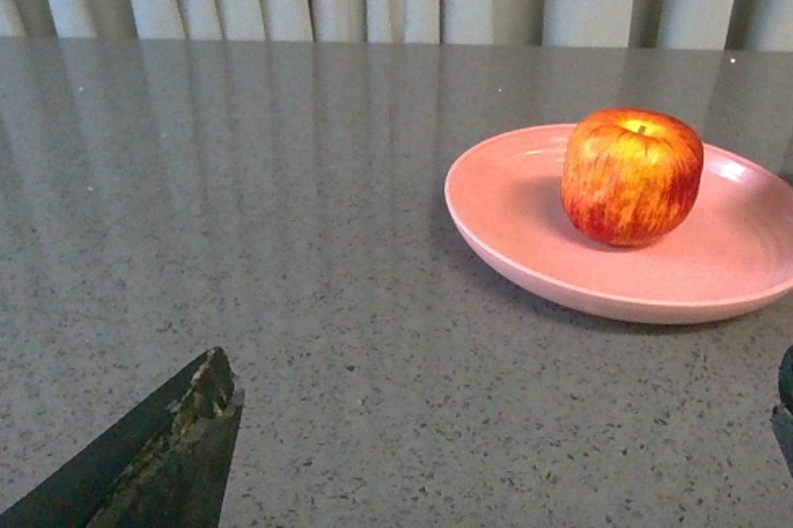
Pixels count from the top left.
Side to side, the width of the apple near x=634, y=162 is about 6.7 cm.
